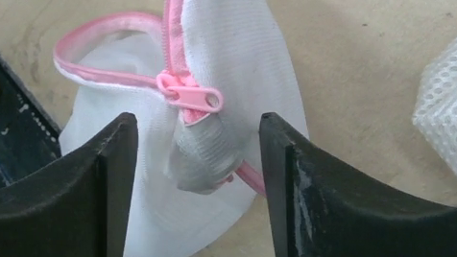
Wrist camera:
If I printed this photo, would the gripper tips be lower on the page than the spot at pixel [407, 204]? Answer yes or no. no
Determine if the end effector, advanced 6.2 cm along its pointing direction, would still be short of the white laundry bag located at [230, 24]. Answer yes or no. no
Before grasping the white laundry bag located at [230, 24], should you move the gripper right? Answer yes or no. yes
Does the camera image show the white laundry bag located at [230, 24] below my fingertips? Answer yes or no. no
